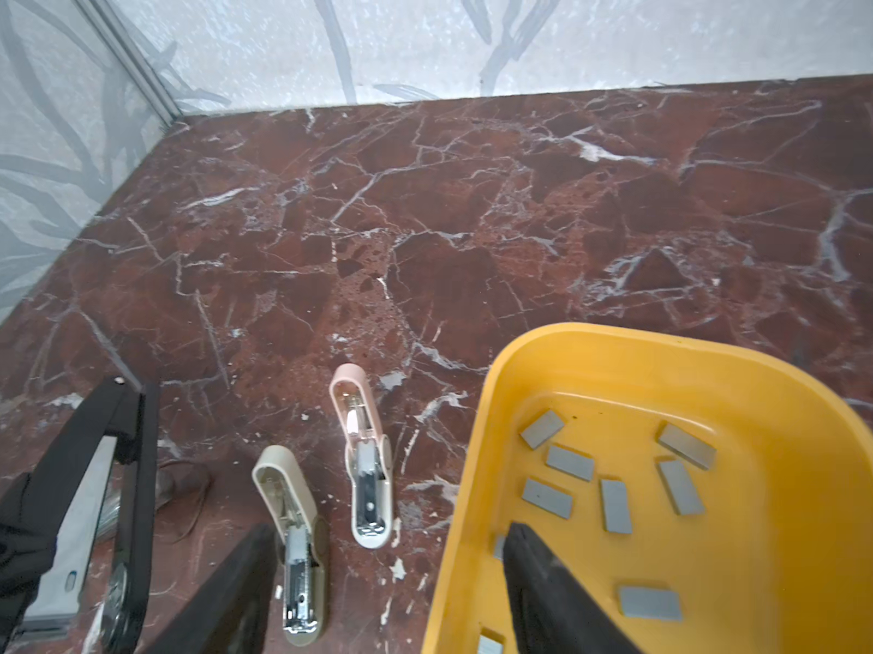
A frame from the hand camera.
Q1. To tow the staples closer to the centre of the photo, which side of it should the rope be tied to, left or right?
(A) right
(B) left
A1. (B)

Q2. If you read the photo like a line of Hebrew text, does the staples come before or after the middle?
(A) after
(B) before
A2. (B)

